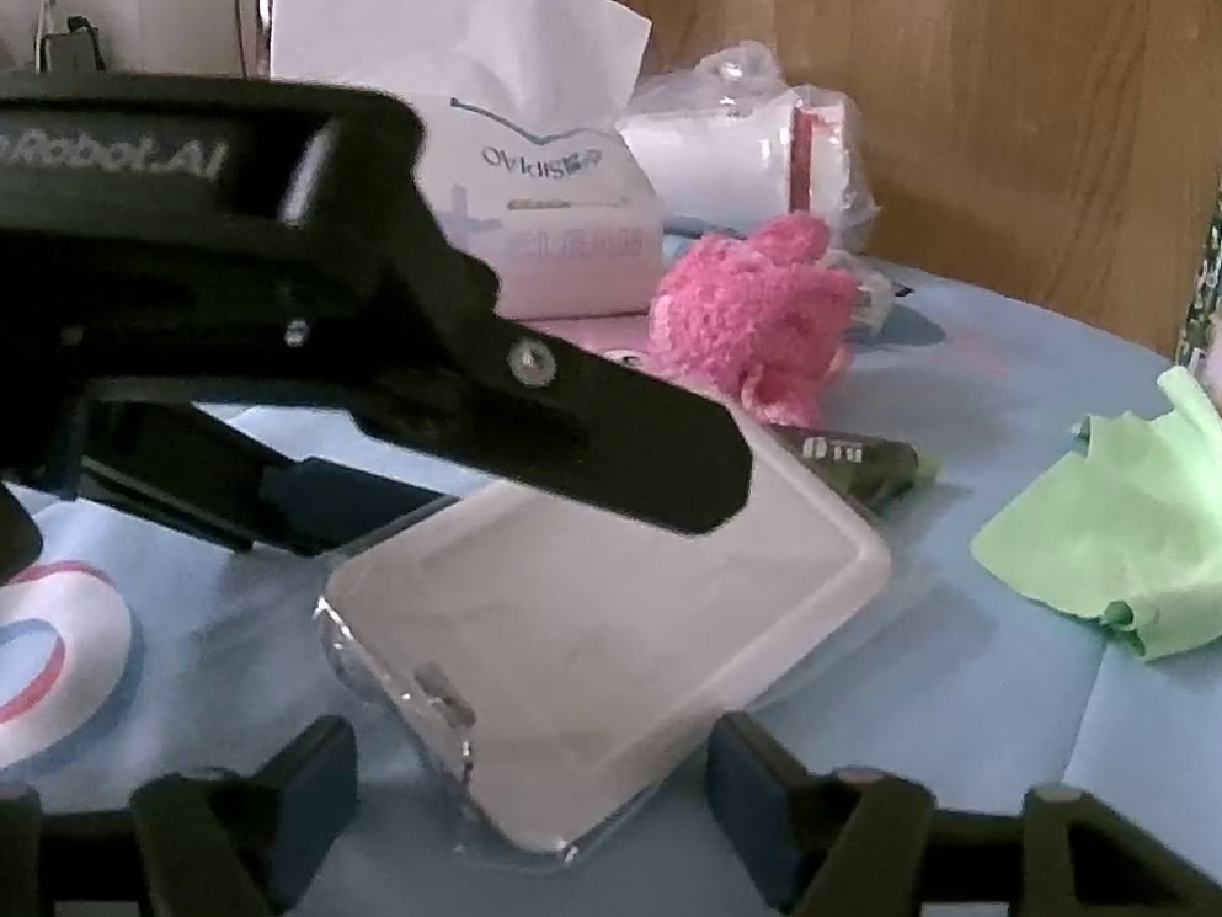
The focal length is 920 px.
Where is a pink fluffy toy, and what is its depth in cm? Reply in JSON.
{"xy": [746, 318], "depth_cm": 24.9}
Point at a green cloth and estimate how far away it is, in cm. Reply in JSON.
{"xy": [1142, 534], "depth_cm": 21.2}
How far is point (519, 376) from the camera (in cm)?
10.3
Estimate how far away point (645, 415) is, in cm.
11.3
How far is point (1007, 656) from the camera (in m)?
0.183
